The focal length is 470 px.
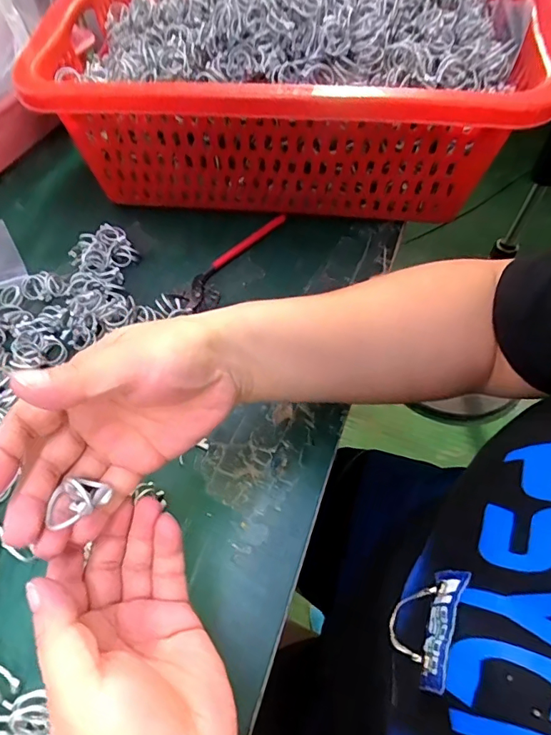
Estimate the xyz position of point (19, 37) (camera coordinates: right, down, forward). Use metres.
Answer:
(-0.239, -0.307, 0.414)

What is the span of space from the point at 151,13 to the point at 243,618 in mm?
514

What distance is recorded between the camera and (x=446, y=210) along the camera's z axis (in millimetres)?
478

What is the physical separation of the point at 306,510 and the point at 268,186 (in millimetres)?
301

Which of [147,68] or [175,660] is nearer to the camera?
[175,660]

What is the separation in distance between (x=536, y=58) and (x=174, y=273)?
0.35m

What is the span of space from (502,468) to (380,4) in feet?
1.25

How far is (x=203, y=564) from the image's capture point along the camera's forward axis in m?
0.32

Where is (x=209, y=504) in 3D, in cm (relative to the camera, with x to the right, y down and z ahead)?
(-4.9, 10.0, 34.0)

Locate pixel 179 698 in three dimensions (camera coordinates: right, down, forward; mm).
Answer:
(-41, 141, 201)

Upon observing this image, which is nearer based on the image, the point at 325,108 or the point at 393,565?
the point at 325,108

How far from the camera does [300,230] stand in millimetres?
475

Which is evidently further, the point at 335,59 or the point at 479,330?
the point at 335,59

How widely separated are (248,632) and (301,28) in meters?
0.45

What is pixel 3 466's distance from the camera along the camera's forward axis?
0.692 ft

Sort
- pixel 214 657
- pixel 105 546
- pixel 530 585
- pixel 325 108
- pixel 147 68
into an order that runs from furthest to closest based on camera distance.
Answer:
pixel 147 68 → pixel 325 108 → pixel 105 546 → pixel 214 657 → pixel 530 585

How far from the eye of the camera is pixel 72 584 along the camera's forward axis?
238mm

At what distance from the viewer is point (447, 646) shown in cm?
21.4

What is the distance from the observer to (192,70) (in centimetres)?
38.7

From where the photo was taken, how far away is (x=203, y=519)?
0.33 meters

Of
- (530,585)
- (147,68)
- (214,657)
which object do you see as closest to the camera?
(530,585)

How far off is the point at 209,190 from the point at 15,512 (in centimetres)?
35.6

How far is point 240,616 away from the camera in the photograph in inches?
11.97
